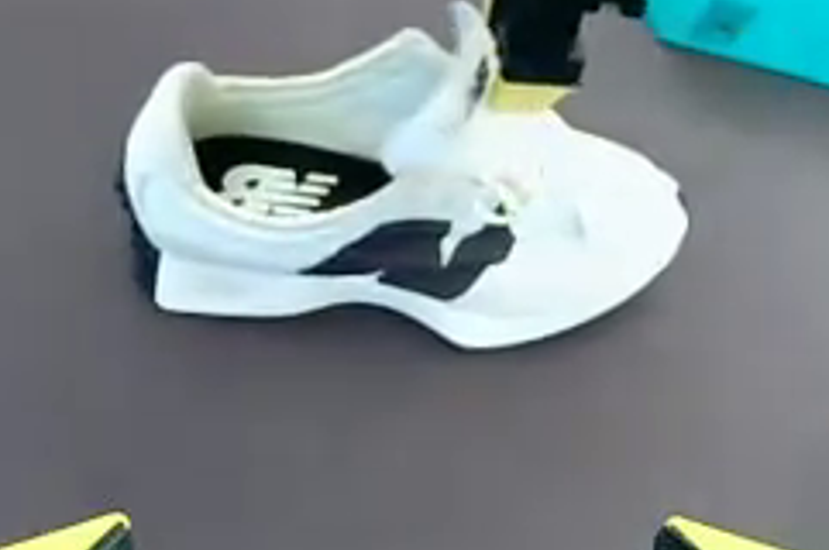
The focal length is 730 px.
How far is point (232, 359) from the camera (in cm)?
34.7
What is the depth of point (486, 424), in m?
0.357
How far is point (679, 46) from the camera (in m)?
0.511
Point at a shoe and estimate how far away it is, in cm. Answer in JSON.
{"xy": [431, 249], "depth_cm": 31.4}
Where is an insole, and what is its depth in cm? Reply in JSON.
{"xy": [263, 177], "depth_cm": 34.5}
